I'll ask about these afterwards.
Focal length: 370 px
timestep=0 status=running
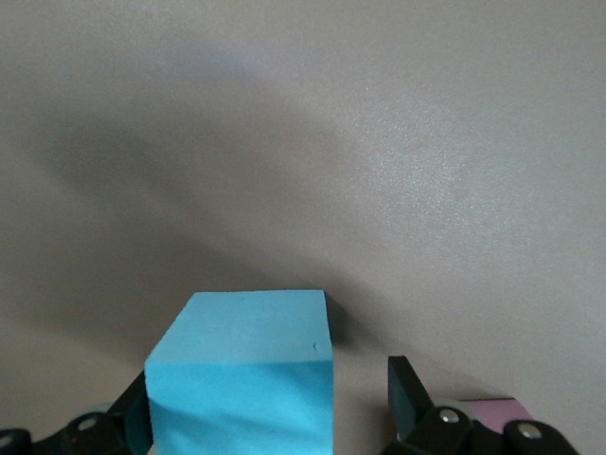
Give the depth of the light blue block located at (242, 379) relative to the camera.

The distance between the camera and the light blue block located at (242, 379) comes out to 11.5cm.

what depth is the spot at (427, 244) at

The estimated depth of the spot at (427, 244) from the camera is 16.6cm.

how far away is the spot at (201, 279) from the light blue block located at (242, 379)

The distance of the light blue block located at (242, 379) from the spot at (201, 279) is about 6.7cm.

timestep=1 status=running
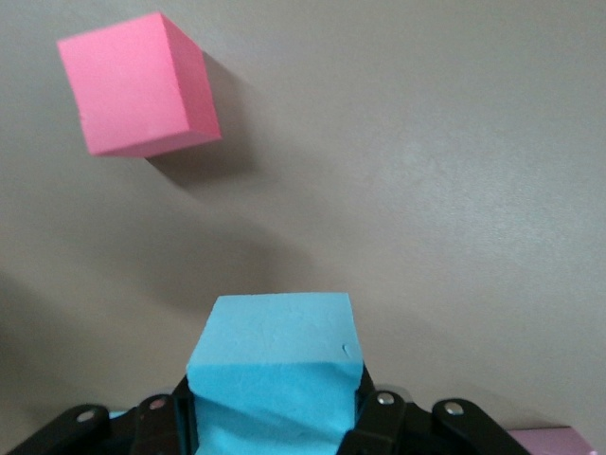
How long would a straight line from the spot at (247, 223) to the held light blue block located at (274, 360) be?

The held light blue block located at (274, 360) lies at a distance from the spot at (247, 223) of about 14.8cm.

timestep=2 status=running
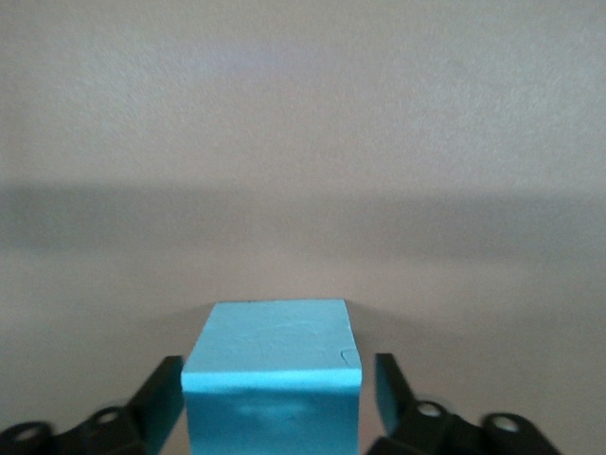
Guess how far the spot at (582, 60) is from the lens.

Relative to the camera, the spot at (582, 60) sits at a depth of 15.8cm.

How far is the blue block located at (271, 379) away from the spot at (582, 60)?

The direct distance between the blue block located at (271, 379) and the spot at (582, 60) works out to 18.4cm.

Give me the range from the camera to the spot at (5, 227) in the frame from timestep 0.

The spot at (5, 227) in the frame from timestep 0 lies at roughly 16.5cm from the camera.

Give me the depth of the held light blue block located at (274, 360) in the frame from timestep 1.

The camera sees the held light blue block located at (274, 360) in the frame from timestep 1 at a depth of 12.1cm.

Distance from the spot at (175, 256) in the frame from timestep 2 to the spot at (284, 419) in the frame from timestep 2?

The actual distance between the spot at (284, 419) in the frame from timestep 2 and the spot at (175, 256) in the frame from timestep 2 is close to 9.0cm.

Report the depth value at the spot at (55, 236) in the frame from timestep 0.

The camera sees the spot at (55, 236) in the frame from timestep 0 at a depth of 16.6cm.

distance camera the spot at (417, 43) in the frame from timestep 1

The spot at (417, 43) in the frame from timestep 1 lies at roughly 22.9cm from the camera.

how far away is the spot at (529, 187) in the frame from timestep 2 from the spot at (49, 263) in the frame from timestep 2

The spot at (49, 263) in the frame from timestep 2 and the spot at (529, 187) in the frame from timestep 2 are 23.0cm apart.

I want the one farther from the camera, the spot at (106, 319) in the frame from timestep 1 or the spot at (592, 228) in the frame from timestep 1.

Between the spot at (592, 228) in the frame from timestep 1 and the spot at (106, 319) in the frame from timestep 1, the one that lies farther from the camera is the spot at (106, 319) in the frame from timestep 1.

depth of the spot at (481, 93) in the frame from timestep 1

Seen from the camera, the spot at (481, 93) in the frame from timestep 1 lies at a depth of 23.1cm.

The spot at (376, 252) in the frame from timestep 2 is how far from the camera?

In camera coordinates, the spot at (376, 252) in the frame from timestep 2 has a depth of 17.5cm.

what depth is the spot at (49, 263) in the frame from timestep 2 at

The distance between the camera and the spot at (49, 263) in the frame from timestep 2 comes out to 17.5cm.

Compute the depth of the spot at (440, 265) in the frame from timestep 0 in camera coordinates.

Along the camera's viewing axis, the spot at (440, 265) in the frame from timestep 0 is 16.8cm out.

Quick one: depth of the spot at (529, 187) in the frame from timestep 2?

The spot at (529, 187) in the frame from timestep 2 is at a depth of 16.9cm.

